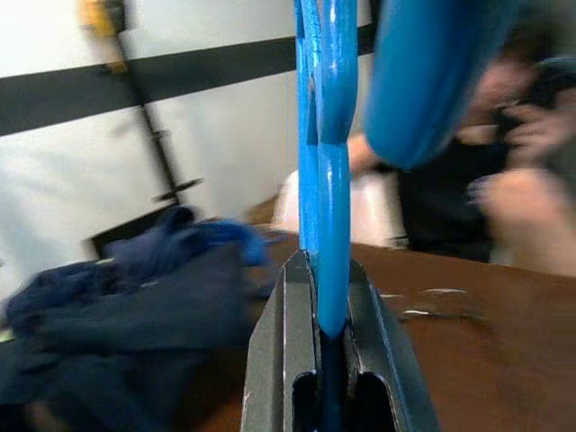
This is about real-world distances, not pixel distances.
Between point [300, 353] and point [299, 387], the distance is 0.6 centimetres.
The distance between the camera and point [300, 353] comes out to 6.6 centimetres.
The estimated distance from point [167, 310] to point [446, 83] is 34.1 centimetres.
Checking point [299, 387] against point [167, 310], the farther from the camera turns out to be point [167, 310].
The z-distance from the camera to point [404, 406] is 6.1 centimetres.
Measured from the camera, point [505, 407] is 28.8 centimetres away.
